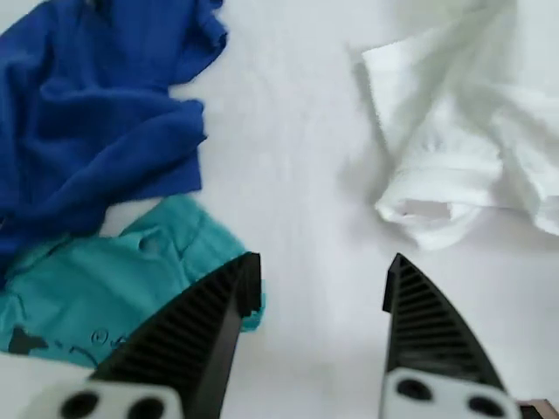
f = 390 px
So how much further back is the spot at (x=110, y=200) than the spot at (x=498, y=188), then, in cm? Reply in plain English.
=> 4.0 centimetres farther.
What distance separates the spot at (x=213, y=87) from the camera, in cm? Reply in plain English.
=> I'd say 26.0 centimetres.
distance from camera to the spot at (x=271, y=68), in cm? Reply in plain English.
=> Around 25.1 centimetres.
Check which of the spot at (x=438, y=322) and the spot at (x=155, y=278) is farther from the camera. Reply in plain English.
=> The spot at (x=155, y=278).
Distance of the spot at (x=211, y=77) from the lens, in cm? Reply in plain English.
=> Estimated at 25.9 centimetres.
